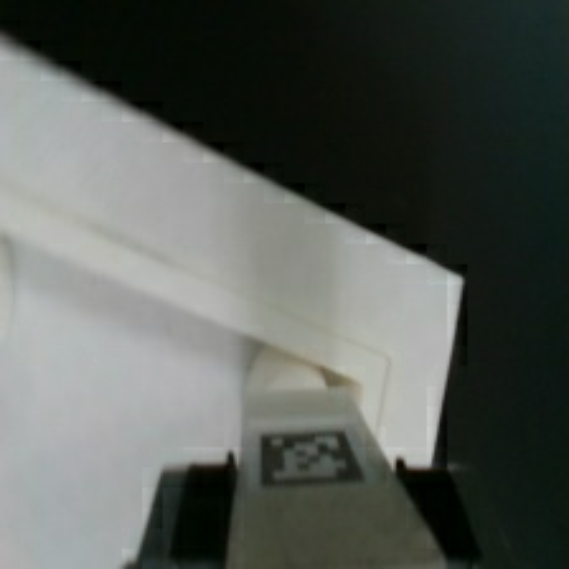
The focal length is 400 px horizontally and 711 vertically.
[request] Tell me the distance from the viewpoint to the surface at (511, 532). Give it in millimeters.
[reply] 178 mm
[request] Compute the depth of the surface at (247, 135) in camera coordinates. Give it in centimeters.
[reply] 14.6 cm
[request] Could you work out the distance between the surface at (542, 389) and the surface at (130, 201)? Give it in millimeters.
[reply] 170 mm
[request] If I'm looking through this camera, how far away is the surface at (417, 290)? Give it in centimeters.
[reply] 13.1 cm
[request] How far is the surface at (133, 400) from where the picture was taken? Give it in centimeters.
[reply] 14.8 cm
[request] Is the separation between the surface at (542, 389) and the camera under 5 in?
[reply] no
